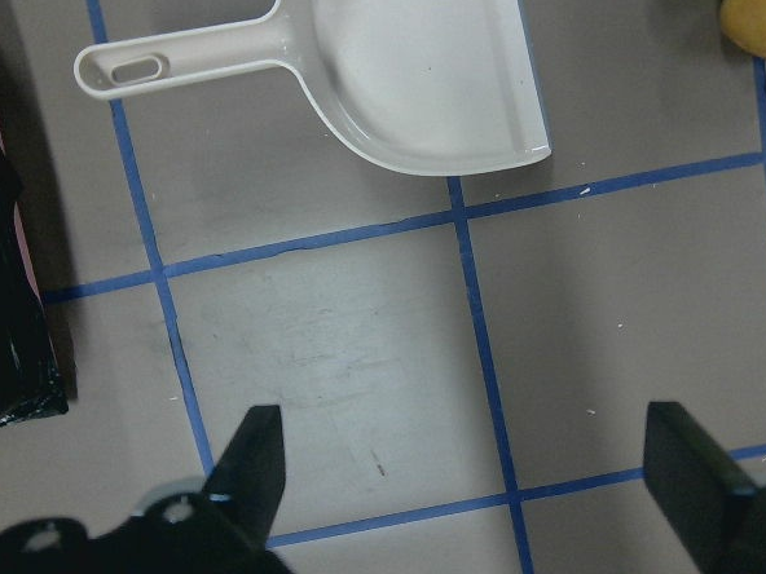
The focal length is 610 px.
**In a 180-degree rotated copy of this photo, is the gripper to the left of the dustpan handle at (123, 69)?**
yes

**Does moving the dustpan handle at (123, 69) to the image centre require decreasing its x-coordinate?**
no

